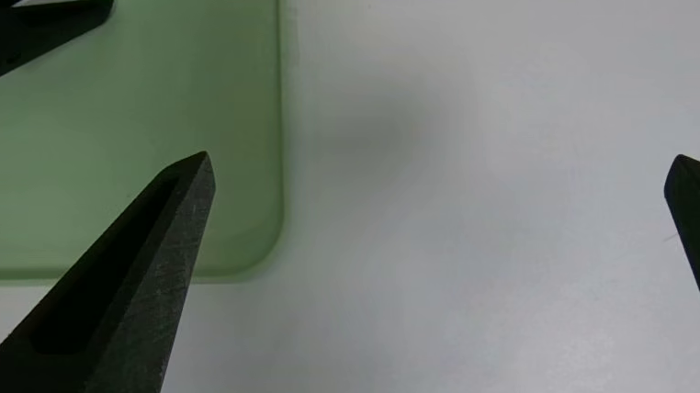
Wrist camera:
Check whether the distance from the camera to the surface at (306, 369) is below 20 cm.
no
In three-dimensional space, how far apart are the surface at (306, 369) and the surface at (508, 23)?
20.4 cm
Measure the straight-line distance from the surface at (683, 304) to the surface at (25, 83).
35.7 cm
Find the real distance, not the image one, between the surface at (492, 308) and the surface at (303, 355).
9.9 cm
